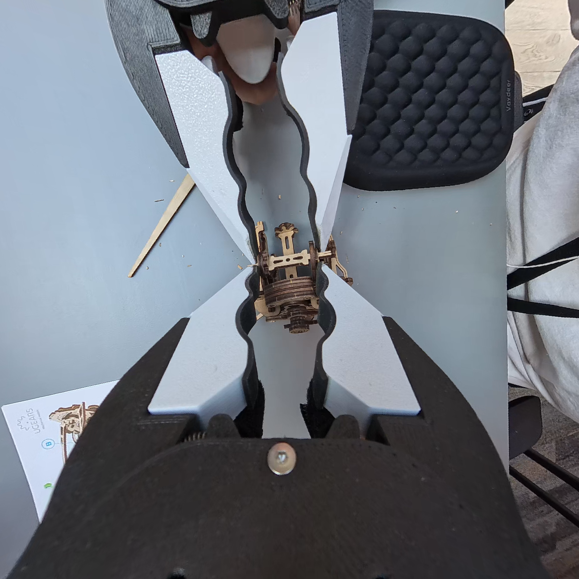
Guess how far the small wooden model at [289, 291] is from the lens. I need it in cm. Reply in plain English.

Roughly 13.8 cm.

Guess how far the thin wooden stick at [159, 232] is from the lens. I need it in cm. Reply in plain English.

Roughly 17.7 cm.

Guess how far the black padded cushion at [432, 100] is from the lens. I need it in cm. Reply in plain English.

Roughly 19.6 cm.

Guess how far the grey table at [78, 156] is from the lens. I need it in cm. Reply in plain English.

Roughly 16.3 cm.

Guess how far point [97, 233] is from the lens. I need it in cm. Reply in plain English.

Roughly 17.1 cm.

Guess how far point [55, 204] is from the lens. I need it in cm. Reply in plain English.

Roughly 16.4 cm.

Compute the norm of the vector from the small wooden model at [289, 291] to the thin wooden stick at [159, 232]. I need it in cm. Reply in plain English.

My estimate is 11.1 cm.

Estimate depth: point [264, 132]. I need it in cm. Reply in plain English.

It's roughly 18.8 cm from the lens.

